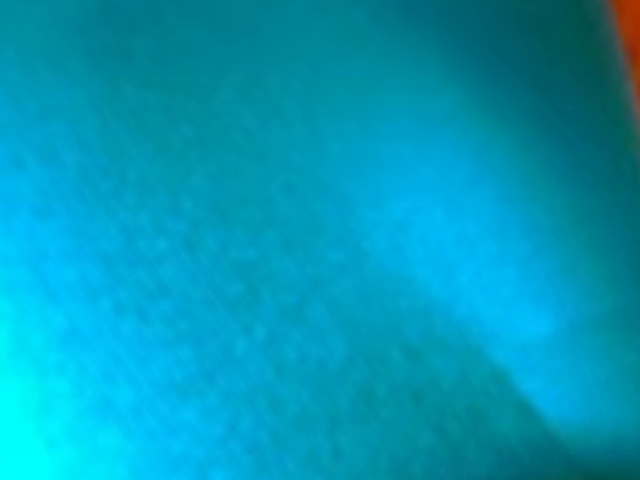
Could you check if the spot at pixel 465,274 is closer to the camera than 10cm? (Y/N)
Y

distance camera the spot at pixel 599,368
The spot at pixel 599,368 lies at roughly 6.1cm from the camera.

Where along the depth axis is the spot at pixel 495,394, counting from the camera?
Measured from the camera, the spot at pixel 495,394 is 6.1cm away.

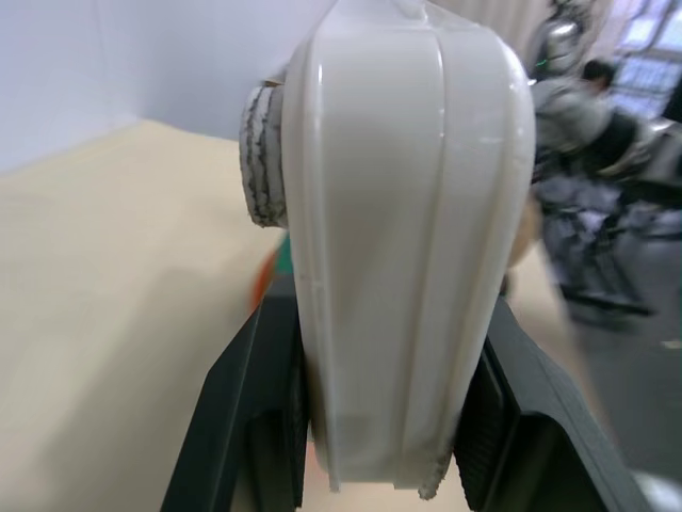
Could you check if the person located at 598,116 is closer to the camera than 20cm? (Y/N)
N

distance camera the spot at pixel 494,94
The spot at pixel 494,94 lies at roughly 5.3cm from the camera.

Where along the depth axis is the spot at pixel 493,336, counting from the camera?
Measured from the camera, the spot at pixel 493,336 is 6.5cm away.

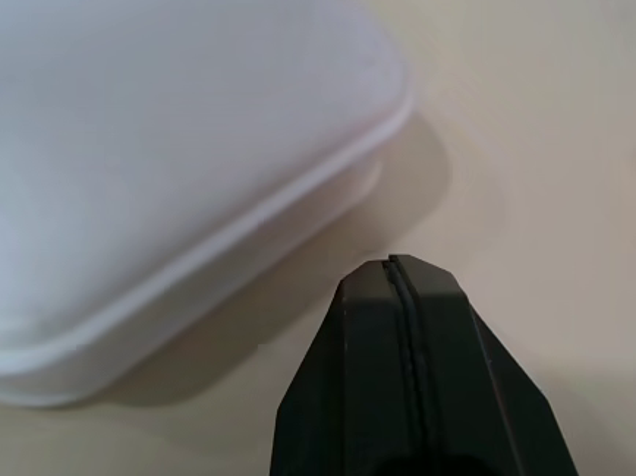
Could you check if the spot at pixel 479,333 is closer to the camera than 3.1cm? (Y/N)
N

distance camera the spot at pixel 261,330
The spot at pixel 261,330 lies at roughly 9.3cm from the camera.

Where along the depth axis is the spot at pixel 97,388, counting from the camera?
Measured from the camera, the spot at pixel 97,388 is 8.4cm away.

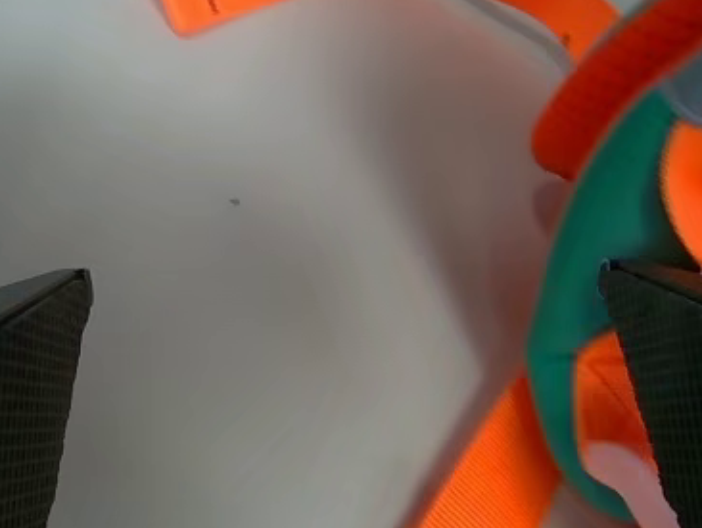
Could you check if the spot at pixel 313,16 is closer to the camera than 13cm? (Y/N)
N

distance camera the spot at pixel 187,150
The spot at pixel 187,150 lies at roughly 18.1cm from the camera.

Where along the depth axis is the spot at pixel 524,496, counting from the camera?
Measured from the camera, the spot at pixel 524,496 is 16.9cm away.

